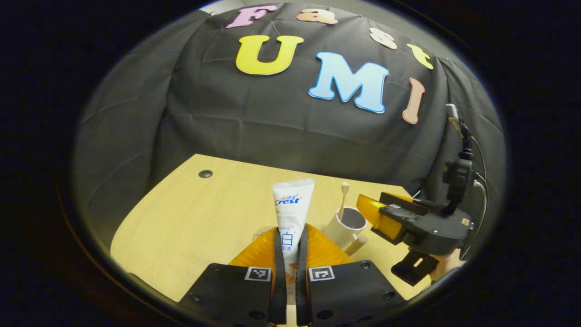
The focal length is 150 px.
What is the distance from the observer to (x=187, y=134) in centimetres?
74.5

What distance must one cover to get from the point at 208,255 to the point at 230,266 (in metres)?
0.292

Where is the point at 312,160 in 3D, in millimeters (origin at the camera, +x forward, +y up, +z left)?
(823, 49, -124)

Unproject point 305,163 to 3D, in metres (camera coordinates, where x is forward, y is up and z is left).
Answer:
(0.832, 0.029, -0.086)

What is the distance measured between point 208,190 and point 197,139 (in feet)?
1.674

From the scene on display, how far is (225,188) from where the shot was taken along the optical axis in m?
0.494

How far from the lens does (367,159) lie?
0.809 m

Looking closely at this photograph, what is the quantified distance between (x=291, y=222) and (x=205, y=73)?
3.172 feet

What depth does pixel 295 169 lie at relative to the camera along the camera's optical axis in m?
0.850

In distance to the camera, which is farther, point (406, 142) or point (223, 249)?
point (406, 142)

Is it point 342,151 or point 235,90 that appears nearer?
point 235,90

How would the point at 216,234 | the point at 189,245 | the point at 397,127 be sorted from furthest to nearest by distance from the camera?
the point at 397,127 > the point at 216,234 > the point at 189,245

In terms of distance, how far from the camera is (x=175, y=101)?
637 mm

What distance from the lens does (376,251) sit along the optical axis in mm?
317

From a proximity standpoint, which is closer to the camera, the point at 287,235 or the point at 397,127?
the point at 287,235

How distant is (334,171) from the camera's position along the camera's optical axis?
2.799ft

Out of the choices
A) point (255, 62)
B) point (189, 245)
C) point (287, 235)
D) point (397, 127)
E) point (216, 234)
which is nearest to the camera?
point (287, 235)

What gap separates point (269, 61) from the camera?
57.3 cm

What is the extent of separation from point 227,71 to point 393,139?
1097 millimetres

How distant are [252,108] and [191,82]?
0.486 m

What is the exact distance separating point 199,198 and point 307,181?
1.436 feet

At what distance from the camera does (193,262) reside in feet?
0.681

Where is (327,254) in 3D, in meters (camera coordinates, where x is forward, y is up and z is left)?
(0.084, -0.070, -0.027)
